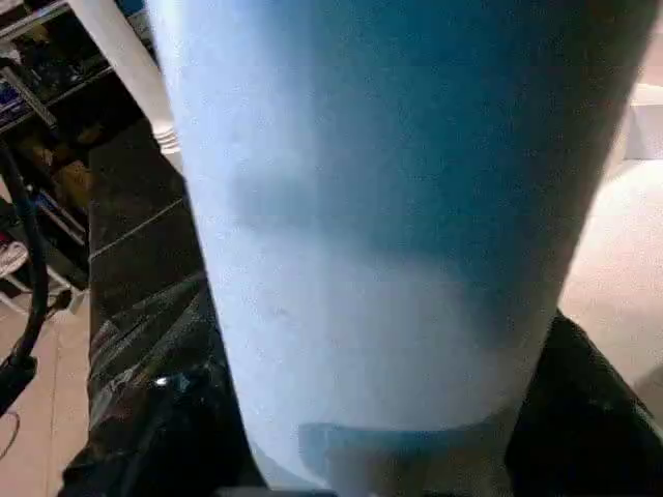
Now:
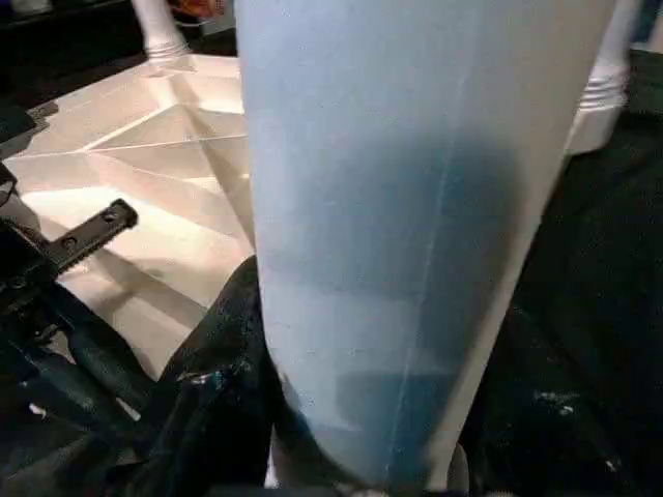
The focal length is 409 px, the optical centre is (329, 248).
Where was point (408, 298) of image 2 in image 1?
moved
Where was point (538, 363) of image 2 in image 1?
on the gripper
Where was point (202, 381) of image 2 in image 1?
on the gripper
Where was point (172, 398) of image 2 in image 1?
on the gripper
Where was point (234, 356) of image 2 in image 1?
on the gripper
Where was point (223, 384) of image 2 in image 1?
on the gripper
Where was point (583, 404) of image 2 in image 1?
on the gripper
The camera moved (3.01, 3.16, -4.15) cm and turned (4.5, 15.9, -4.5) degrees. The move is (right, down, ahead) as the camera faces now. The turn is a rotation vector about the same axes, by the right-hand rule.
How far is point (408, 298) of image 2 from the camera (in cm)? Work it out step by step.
Match in image 1: it moved, so can't triangulate
Depth by eye ≈ 5.3 cm
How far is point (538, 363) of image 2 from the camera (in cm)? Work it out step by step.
Match in image 1: it moves with the camera, so can't triangulate
Depth by eye ≈ 6.7 cm
